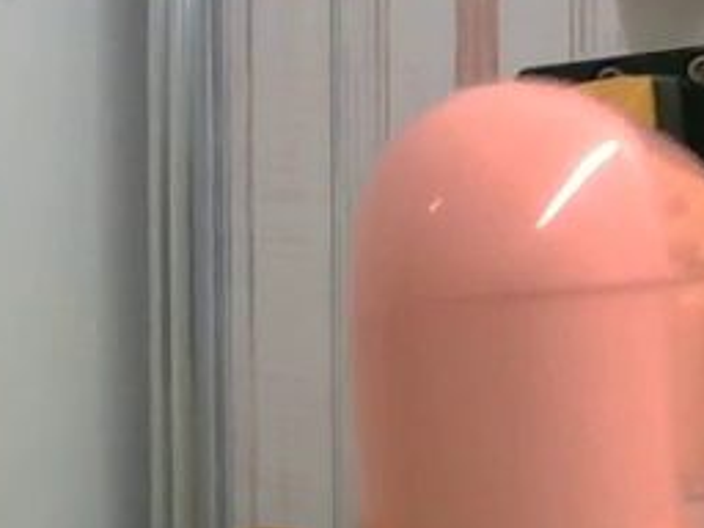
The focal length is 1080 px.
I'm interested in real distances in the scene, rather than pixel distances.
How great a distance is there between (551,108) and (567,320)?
1.4 centimetres

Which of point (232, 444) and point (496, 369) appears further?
point (232, 444)

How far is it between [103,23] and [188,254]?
199 mm

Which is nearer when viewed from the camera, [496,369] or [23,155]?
[496,369]

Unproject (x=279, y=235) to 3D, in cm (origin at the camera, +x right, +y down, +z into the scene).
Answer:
(-5.5, -2.4, 86.9)

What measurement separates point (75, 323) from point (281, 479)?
20.4 cm

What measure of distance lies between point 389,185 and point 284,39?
80.5 cm

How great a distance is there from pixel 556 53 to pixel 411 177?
0.713 meters

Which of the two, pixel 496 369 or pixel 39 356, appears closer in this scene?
pixel 496 369

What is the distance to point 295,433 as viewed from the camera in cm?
87.5

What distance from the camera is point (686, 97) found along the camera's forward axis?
165mm

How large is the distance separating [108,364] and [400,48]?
360mm

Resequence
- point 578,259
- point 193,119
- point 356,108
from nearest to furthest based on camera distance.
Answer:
point 578,259 → point 356,108 → point 193,119

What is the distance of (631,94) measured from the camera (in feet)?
0.535

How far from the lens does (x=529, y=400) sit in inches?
2.55

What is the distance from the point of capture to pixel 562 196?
6.5 cm

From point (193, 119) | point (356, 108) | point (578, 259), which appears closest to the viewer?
point (578, 259)

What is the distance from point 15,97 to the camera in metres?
0.823

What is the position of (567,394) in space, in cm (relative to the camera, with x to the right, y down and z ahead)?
(1.3, 0.8, 6.5)

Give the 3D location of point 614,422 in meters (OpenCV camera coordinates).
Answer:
(0.016, 0.010, 0.065)

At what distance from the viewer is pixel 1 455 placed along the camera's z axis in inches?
33.02

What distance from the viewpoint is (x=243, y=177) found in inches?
34.66

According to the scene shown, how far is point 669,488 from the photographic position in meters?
0.067
